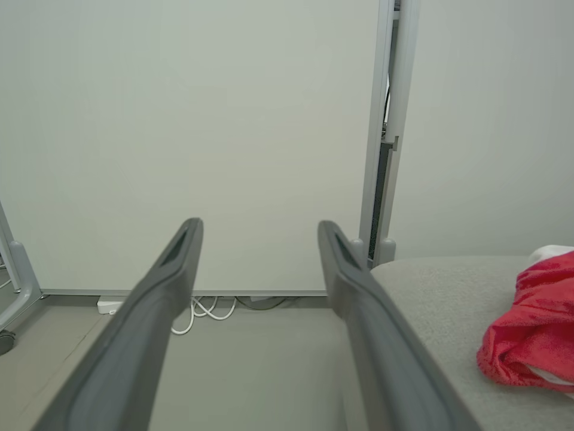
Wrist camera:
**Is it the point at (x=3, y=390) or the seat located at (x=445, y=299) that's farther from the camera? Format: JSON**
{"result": "point at (x=3, y=390)"}

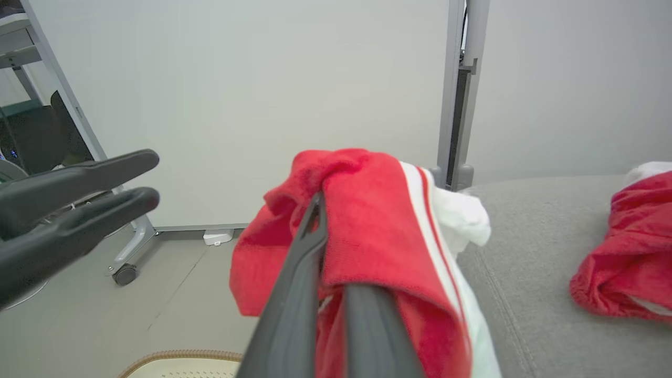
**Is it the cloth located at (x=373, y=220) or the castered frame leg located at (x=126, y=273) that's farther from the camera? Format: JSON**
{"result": "castered frame leg"}

